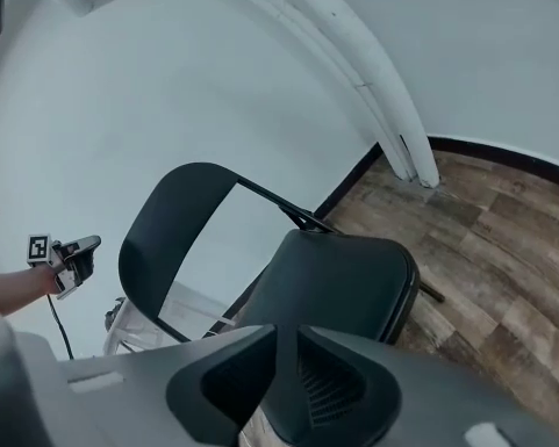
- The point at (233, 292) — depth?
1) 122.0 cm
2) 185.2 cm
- 1
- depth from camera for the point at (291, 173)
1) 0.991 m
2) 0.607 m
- 1
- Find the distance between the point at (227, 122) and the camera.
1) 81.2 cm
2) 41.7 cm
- 1
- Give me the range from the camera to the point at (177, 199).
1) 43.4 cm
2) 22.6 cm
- 1
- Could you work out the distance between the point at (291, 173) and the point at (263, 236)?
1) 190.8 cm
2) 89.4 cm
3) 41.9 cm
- 3
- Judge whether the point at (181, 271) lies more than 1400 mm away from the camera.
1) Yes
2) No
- 2
